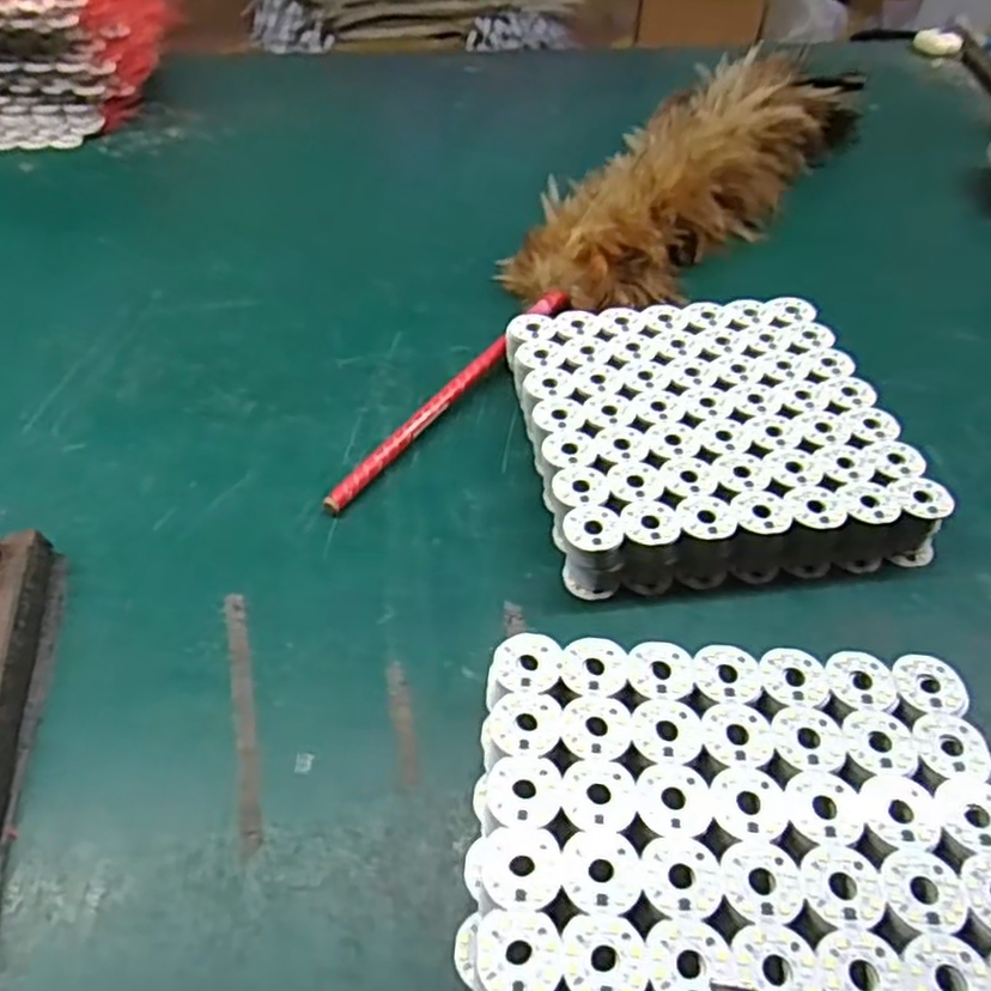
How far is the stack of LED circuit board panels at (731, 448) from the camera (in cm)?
51.8
